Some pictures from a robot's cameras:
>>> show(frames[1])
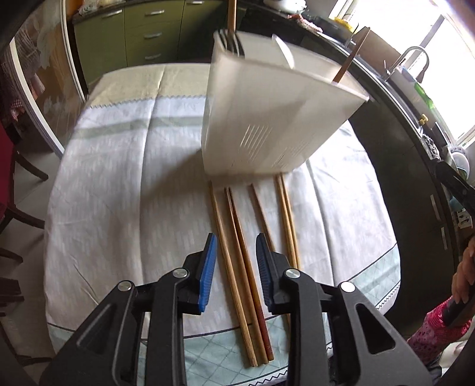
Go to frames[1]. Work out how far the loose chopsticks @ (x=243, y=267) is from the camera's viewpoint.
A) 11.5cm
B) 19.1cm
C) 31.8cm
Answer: B
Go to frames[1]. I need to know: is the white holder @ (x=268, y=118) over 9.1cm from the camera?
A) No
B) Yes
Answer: B
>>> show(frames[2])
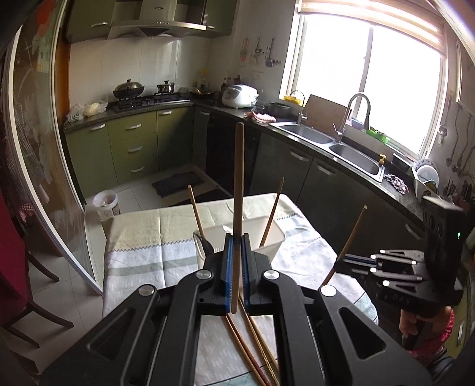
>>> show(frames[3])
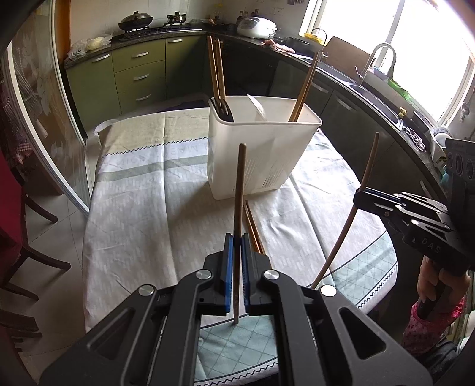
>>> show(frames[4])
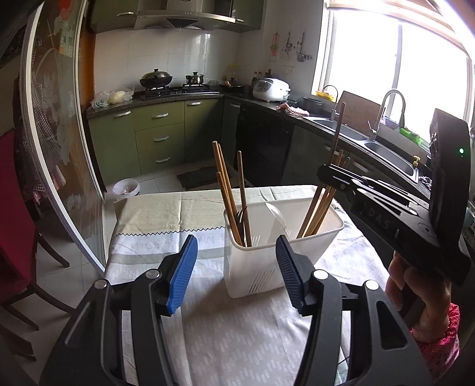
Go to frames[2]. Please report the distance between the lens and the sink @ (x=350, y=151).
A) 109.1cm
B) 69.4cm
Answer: A
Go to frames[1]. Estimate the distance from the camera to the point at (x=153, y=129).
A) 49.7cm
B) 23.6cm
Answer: B
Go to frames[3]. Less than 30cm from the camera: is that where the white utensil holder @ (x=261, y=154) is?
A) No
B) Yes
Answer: B
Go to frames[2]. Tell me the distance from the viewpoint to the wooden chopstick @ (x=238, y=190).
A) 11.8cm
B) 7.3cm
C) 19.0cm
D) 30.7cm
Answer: A
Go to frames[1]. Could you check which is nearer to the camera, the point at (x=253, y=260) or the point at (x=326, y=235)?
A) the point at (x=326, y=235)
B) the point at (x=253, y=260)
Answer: B
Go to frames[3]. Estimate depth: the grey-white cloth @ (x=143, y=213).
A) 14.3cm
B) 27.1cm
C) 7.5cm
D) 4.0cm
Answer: B
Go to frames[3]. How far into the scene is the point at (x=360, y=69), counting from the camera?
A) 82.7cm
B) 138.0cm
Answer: A
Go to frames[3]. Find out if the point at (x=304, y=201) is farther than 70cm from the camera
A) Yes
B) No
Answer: B
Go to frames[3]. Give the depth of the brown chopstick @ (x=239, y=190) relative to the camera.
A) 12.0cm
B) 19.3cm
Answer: A
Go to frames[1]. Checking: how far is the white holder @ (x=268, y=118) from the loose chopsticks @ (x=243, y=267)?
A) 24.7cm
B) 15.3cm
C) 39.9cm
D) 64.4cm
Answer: B
